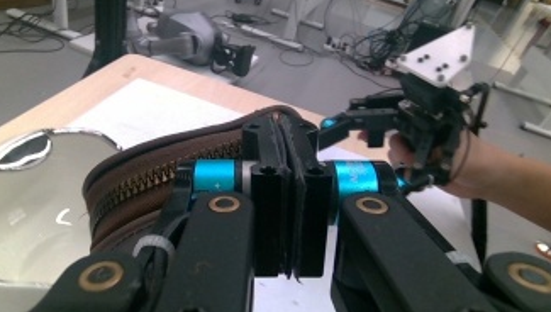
Query: What's farther from the viewpoint: the glossy bowl seen at 12,221 or the surface at 507,117?
Result: the surface at 507,117
Query: Is the camera closer to the surface at 216,245 than to the surface at 523,61? Yes or no?
Result: yes
Query: Checking: how far is the surface at 538,46 from my camera right now?
Result: 3.1 metres
Query: Can you tell how far the surface at 531,238 is from the camera?
Result: 1.5 metres
